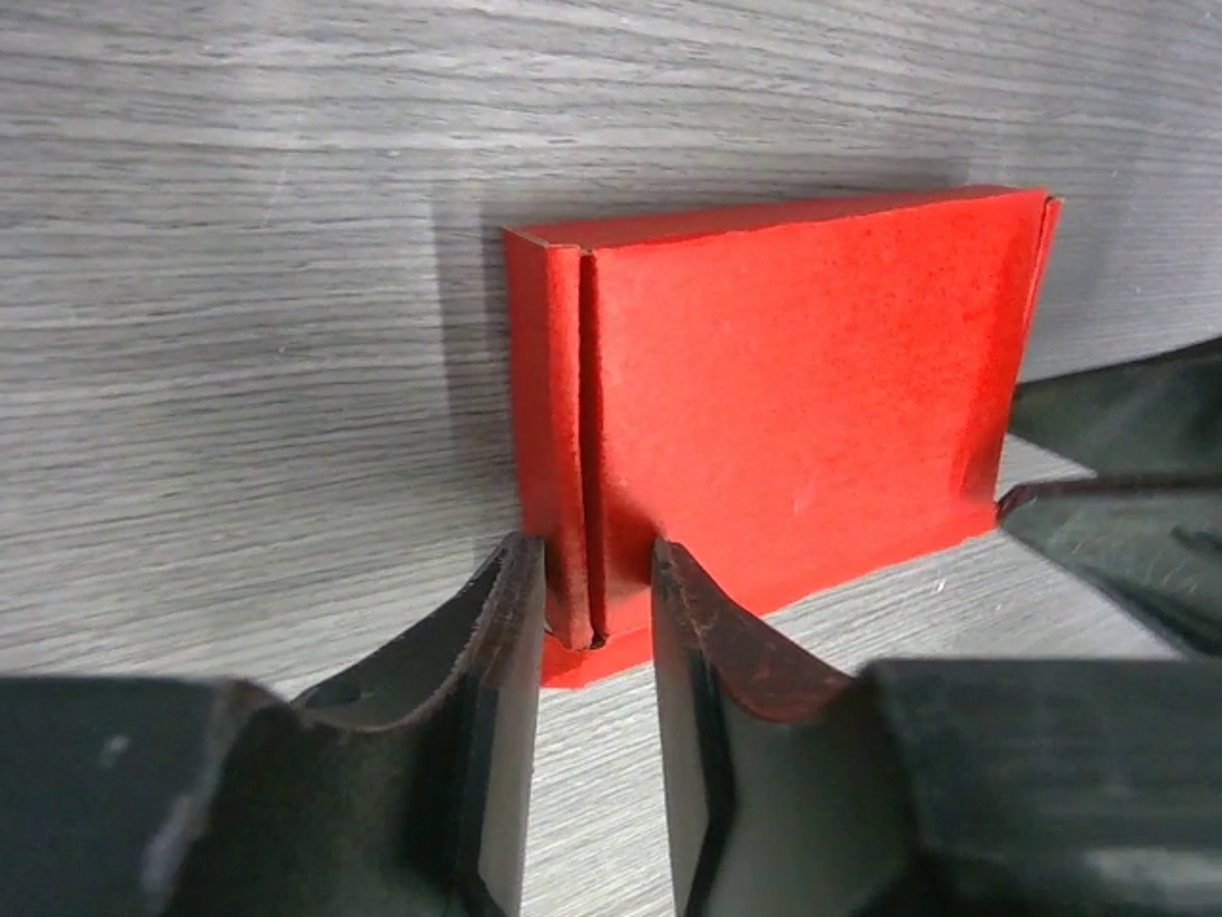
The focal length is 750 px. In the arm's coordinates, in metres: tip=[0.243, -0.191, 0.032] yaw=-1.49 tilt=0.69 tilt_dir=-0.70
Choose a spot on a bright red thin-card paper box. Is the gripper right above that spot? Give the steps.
Bright red thin-card paper box: at (770, 386)
Going straight down, the gripper lands at: (595, 554)
Gap right in the image ≈ 0.037 m
Gap up in the image ≈ 0.030 m
Image right, in the arm's axes = (cos(yaw), sin(yaw)) = (cos(-1.49), sin(-1.49)) = (0.081, -0.997)
Image up, in the arm's axes = (-sin(yaw), cos(yaw)) = (0.997, 0.081)
Move = gap right * image right + gap up * image up = 0.037 * (0.081, -0.997) + 0.030 * (0.997, 0.081) = (0.033, -0.034) m
New position = tip + move = (0.243, -0.191) + (0.033, -0.034) = (0.276, -0.225) m
Distance to move = sqrt(0.033^2 + (-0.034)^2) = 0.047 m
Lined up (within 0.02 m)? 0.047 >= 0.02, so no
